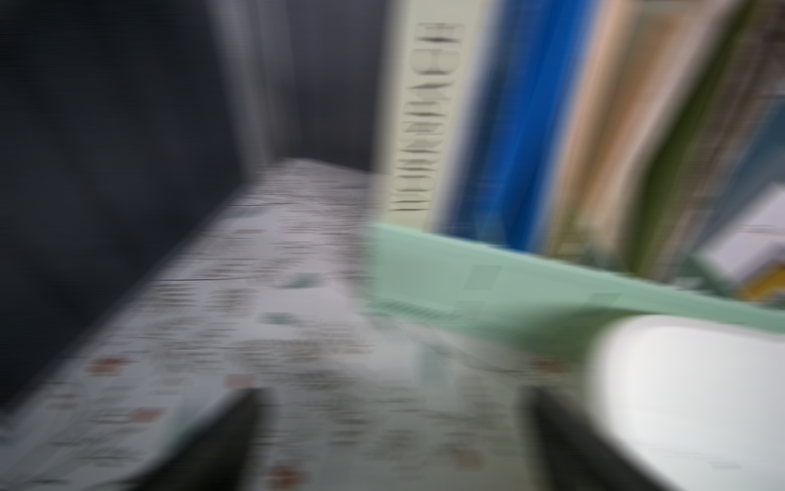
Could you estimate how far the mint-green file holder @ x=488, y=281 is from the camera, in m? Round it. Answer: 0.19
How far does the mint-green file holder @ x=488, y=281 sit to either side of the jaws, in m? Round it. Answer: right 0.07
